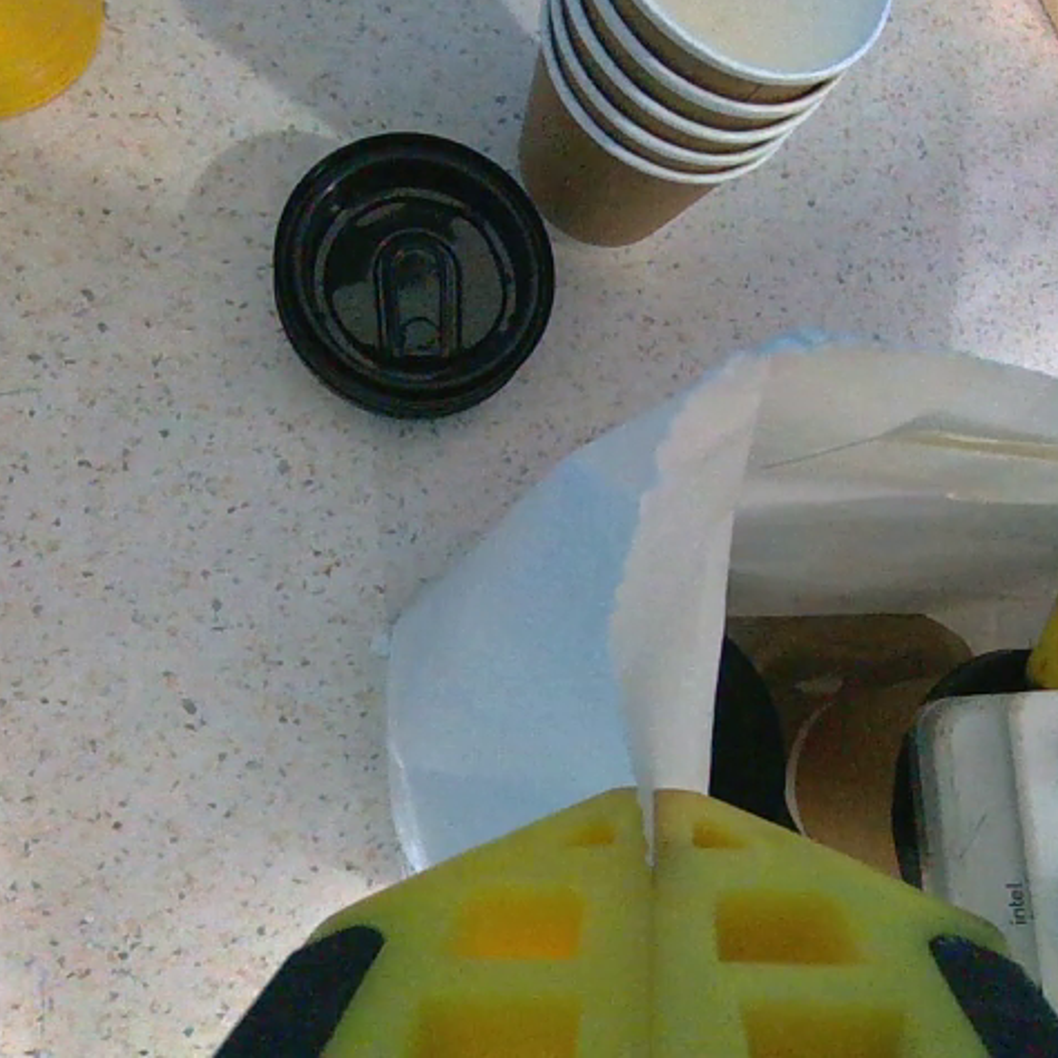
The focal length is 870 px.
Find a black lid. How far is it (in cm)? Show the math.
Position in the image: (414, 275)
Endpoints: (414, 135), (414, 416)
Size in pixels = 416 - 135 = 281 px
True size ≈ 9.2 cm
Distance from the camera = focal length × true size / size in pixels = 870 × 9.2 / 281 = 28.5 cm
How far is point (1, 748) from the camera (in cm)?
26.6
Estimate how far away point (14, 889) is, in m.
0.26
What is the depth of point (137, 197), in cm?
29.7
